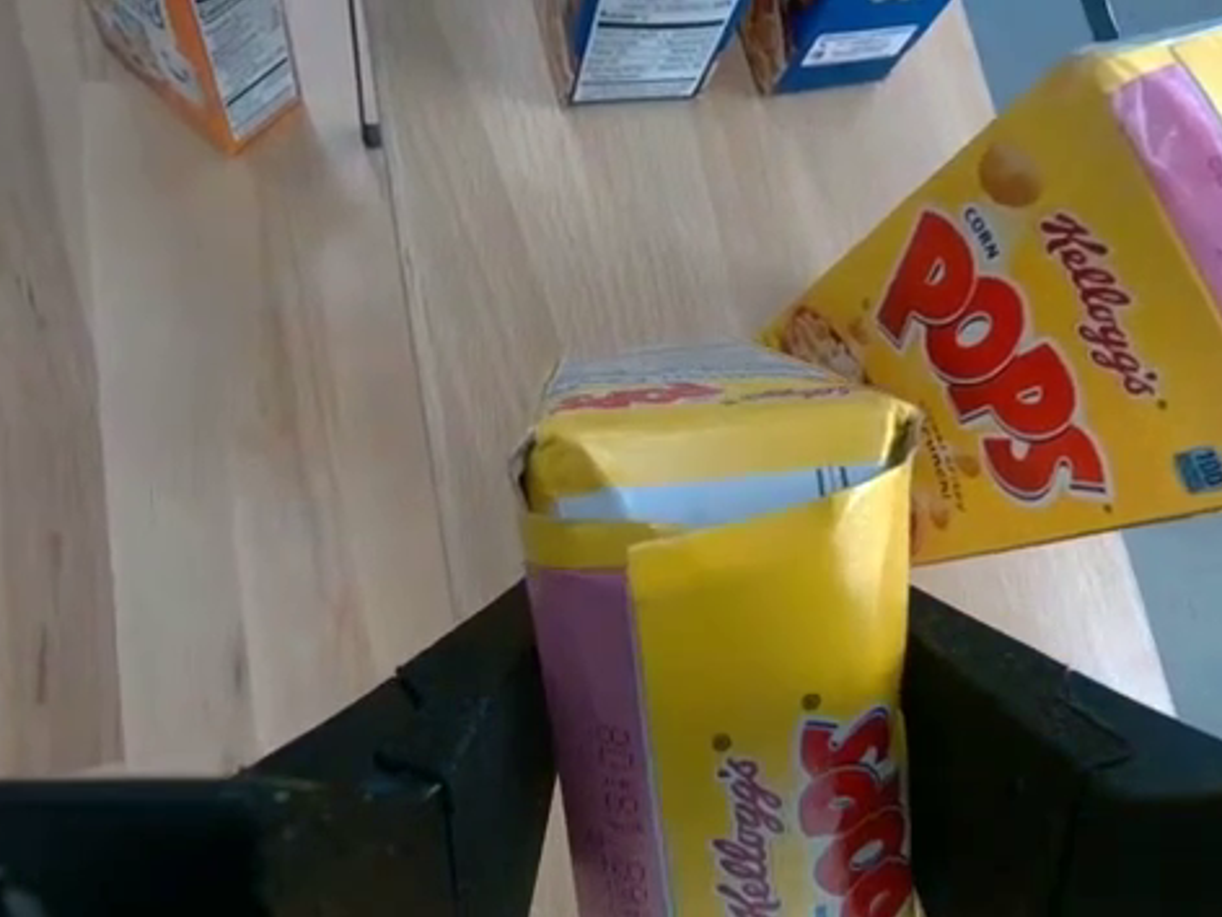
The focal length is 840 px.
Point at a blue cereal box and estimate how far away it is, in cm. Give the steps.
Pixel: (648, 32)
Opposite edges: (568, 46), (723, 46)
Size in pixels = 723 − 568 = 155 px
Real size ≈ 4.2 cm
Distance from the camera = focal length × real size / size in pixels = 840 × 4.2 / 155 = 22.8 cm
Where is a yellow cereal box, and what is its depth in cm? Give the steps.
Pixel: (1135, 301)
Opposite edges: (989, 124), (1206, 510)
Size in pixels = √((1206 − 989)² + (510 − 124)²) = 443 px
Real size ≈ 7.1 cm
Distance from the camera = focal length × real size / size in pixels = 840 × 7.1 / 443 = 13.5 cm
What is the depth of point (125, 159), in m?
0.349
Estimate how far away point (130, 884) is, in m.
0.037
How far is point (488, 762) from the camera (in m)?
0.069
